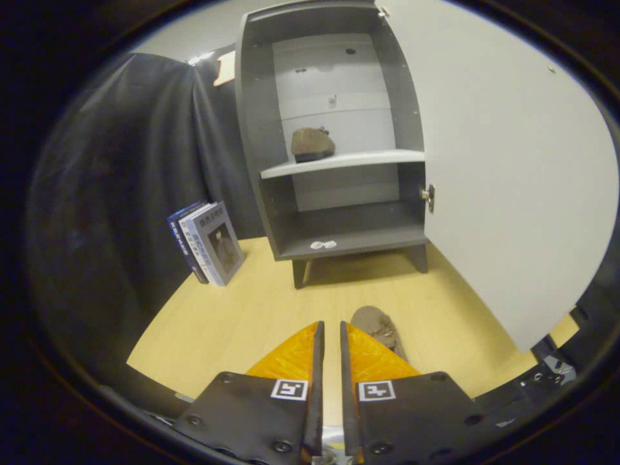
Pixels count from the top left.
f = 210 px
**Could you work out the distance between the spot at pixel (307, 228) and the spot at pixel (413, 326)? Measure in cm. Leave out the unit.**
38.9

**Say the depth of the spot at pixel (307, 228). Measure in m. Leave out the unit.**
0.585

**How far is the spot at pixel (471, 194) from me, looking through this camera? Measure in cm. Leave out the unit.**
23.0

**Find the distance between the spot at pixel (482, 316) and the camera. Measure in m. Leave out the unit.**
0.303

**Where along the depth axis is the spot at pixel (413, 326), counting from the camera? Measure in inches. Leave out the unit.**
13.7

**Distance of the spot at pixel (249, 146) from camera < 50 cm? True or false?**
True

